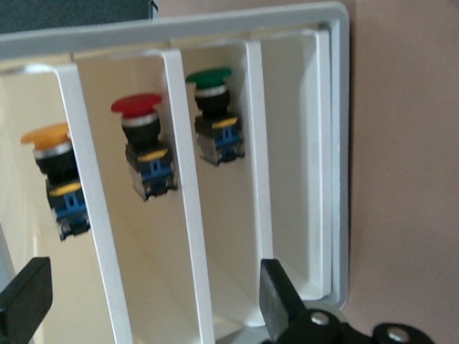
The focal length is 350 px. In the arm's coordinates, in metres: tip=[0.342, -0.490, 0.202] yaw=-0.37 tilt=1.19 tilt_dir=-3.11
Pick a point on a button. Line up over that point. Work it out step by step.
Button: at (55, 168)
Where the gripper would land: (442, 177)
Error right in the picture ~ -0.111 m
Error up in the picture ~ 0.010 m
Picture right, in the arm's axes = (cos(yaw), sin(yaw)) = (cos(-0.37), sin(-0.37)) = (0.932, -0.362)
Picture up, in the arm's axes = (-sin(yaw), cos(yaw)) = (0.362, 0.932)
Move = error right * picture right + error up * picture up = -0.111 * (0.932, -0.362) + 0.010 * (0.362, 0.932) = (-0.100, 0.050) m
Target = tip + move = (0.342, -0.490) + (-0.100, 0.050) = (0.242, -0.440) m
Distance to move = sqrt((-0.100)**2 + 0.050**2) = 0.112 m
Lined up before the move (within 0.02 m)? 0.112 >= 0.02, so no
